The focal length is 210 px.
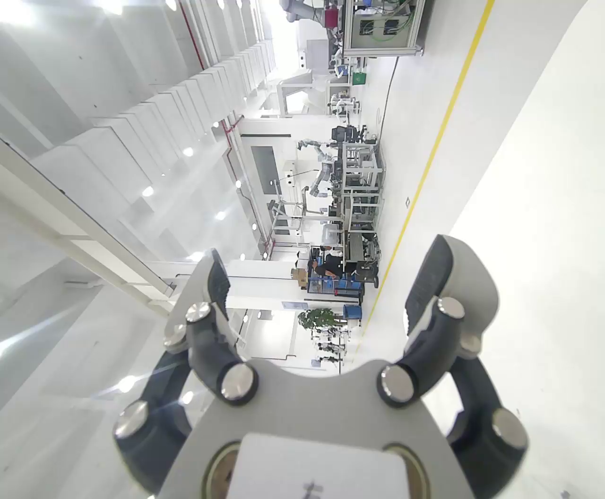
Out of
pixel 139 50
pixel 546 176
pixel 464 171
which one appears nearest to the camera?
pixel 546 176

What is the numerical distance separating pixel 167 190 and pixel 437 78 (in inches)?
194.14

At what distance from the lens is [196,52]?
4.373m

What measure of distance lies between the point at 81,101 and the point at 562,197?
181.47 inches

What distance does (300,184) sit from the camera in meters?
6.828

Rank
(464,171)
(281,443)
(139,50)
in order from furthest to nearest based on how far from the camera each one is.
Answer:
(139,50), (464,171), (281,443)

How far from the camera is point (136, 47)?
3318mm

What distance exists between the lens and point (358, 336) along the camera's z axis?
586.6 centimetres

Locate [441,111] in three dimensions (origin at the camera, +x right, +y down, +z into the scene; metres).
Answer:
(1.163, -1.175, 2.032)

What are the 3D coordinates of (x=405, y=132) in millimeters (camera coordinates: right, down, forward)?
(1194, -1425, 2965)

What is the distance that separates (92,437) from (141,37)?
21.958ft

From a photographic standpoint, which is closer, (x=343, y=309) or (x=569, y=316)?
(x=569, y=316)

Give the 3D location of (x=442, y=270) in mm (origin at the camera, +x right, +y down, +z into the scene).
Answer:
(51, 15, 87)

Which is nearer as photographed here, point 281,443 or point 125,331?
point 281,443

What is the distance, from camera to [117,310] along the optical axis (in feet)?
14.165

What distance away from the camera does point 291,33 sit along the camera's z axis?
218.33 inches

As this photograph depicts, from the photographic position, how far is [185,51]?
4.170 metres

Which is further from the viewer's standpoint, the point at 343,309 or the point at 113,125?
the point at 343,309

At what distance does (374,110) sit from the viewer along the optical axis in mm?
4509

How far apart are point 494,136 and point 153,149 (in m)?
4.173

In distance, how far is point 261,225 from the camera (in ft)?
26.540

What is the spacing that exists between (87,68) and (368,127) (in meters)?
4.961

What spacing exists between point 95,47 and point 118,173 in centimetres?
175.6
